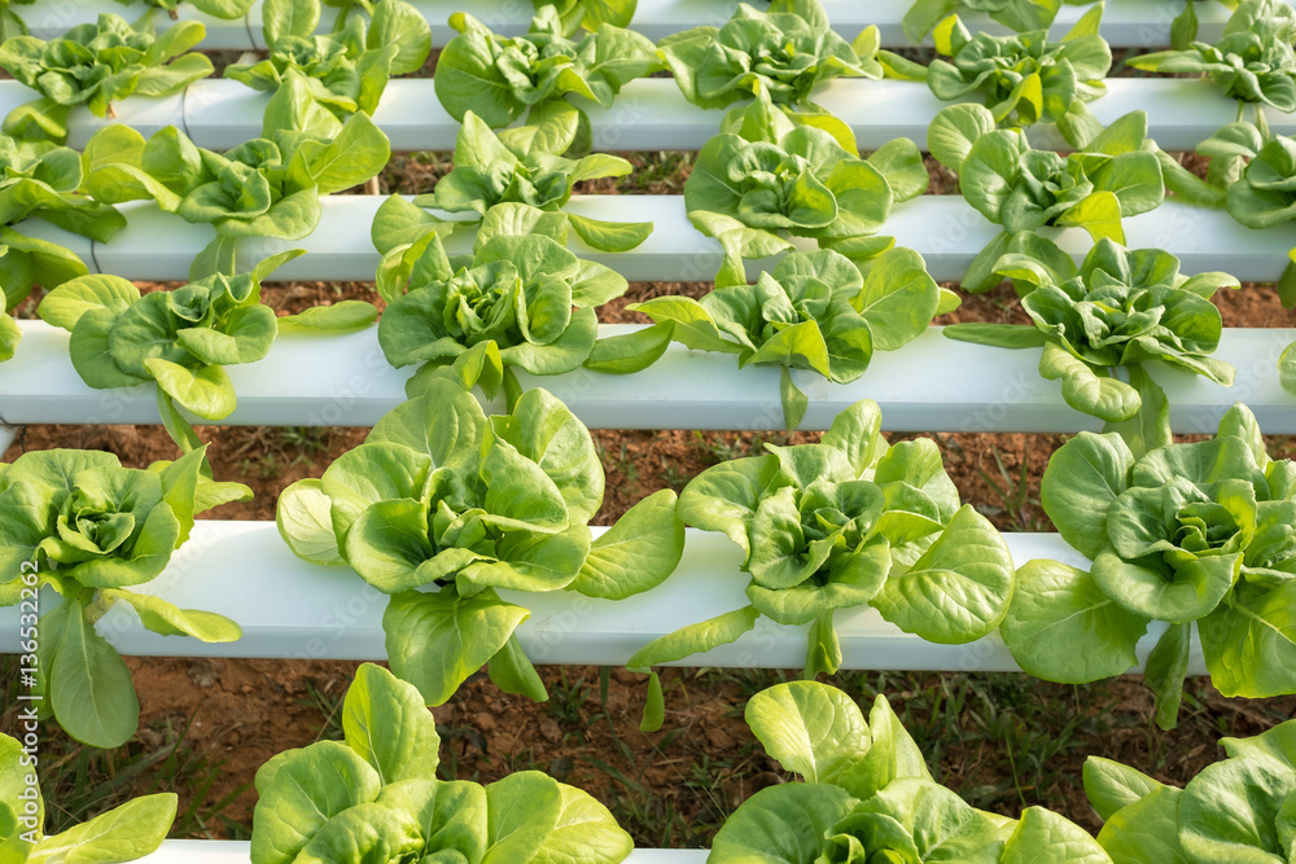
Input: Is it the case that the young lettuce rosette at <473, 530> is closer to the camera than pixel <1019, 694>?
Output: Yes
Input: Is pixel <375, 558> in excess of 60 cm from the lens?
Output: Yes
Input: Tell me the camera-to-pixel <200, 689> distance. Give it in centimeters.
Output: 121
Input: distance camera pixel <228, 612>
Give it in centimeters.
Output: 97
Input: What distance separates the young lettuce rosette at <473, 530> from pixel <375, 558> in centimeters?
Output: 6
